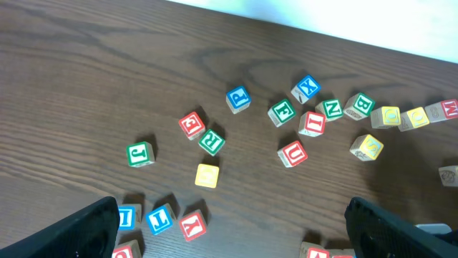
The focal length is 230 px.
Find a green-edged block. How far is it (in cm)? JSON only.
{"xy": [212, 142], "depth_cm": 34.3}
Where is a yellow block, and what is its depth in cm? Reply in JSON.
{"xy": [207, 171], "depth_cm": 33.5}
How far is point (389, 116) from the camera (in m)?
0.366
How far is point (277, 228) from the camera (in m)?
0.354
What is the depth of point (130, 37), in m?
0.403
